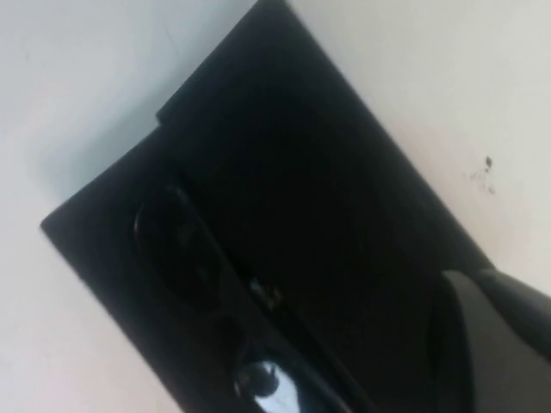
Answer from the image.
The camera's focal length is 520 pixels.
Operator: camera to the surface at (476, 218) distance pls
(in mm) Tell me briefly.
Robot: Looks like 242 mm.
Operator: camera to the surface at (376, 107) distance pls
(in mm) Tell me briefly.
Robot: Looks like 248 mm.
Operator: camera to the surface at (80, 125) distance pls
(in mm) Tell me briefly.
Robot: Looks like 268 mm.
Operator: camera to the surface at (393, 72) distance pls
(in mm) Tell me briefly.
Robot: Looks like 247 mm.
